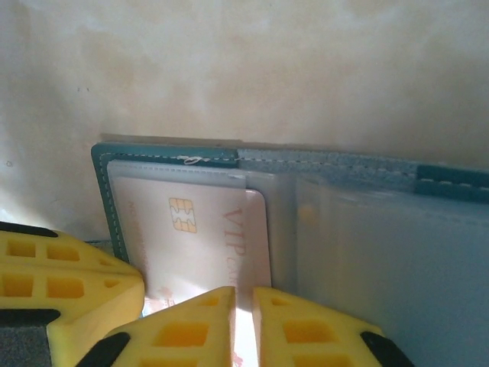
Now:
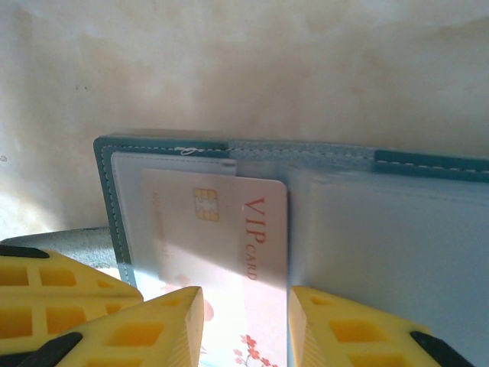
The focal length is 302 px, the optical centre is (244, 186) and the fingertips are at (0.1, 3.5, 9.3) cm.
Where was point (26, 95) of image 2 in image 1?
[27, 97]
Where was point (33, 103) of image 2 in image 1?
[34, 105]
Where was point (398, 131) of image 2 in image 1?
[470, 144]
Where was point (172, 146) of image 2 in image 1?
[174, 154]
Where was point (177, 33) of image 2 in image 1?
[187, 22]
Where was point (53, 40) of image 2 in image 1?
[51, 36]
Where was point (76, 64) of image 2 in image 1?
[77, 62]
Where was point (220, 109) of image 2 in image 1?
[237, 113]
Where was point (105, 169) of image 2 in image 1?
[105, 178]
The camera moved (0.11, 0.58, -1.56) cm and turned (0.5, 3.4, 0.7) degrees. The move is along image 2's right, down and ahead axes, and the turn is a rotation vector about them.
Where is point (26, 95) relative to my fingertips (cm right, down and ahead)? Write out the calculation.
Match in image 1: (27, 97)
Lens distortion: small
Without the rotation = (27, 97) rotated by (-0.5, -3.4, -0.7) degrees = (-2, 99)
Shift in x = -2 - 26 = -28 px
Pixels from centre = -2 - 244 = -246 px
Depth = (focal length * move right - pixels from centre * move ahead) / shift = (302 * 0.11 - (-246) * (-1.56)) / (-28) = (33.22 - 383.76) / (-28) = -350.54 / (-28) = 12.5 cm
Right of the camera ~ -9.2 cm
Down from the camera ~ -3.8 cm
From the fingertips = (right, down, depth) - fingertips = (-9.2, -3.8, 12.5) - (0.1, 3.5, 9.3) = (-9.3, -7.3, 3.2) cm
Is that point where the fingertips would close? no
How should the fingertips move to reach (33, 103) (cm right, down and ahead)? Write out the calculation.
Match in image 1: (34, 105)
Lens distortion: small
Without the rotation = (34, 105) rotated by (-0.5, -3.4, -0.7) degrees = (6, 107)
Shift in x = 6 - 33 = -27 px
Pixels from centre = 6 - 244 = -238 px
Depth = (focal length * move right - pixels from centre * move ahead) / shift = (302 * 0.11 - (-238) * (-1.56)) / (-27) = (33.22 - 371.28) / (-27) = -338.06 / (-27) = 12.5 cm
Right of the camera ~ -8.9 cm
Down from the camera ~ -3.5 cm
From the fingertips = (right, down, depth) - fingertips = (-8.9, -3.5, 12.5) - (0.1, 3.5, 9.3) = (-9.0, -7.0, 3.2) cm
Is that point where the fingertips would close? no
